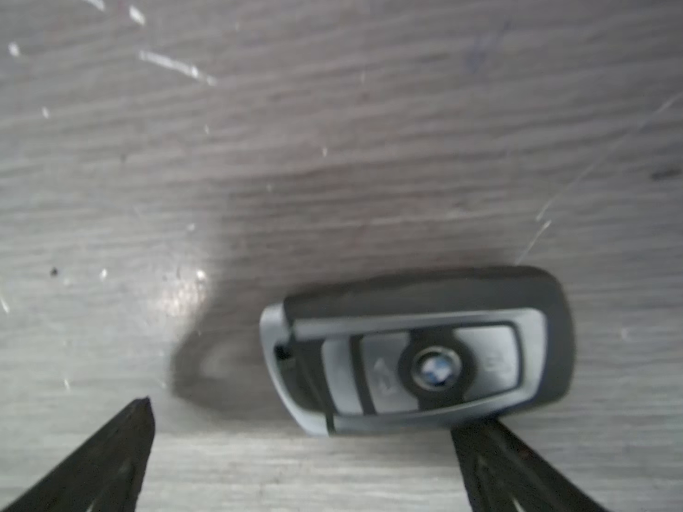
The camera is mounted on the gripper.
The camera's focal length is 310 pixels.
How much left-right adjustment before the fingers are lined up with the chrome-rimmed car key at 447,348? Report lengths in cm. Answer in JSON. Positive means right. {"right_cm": 3.1}
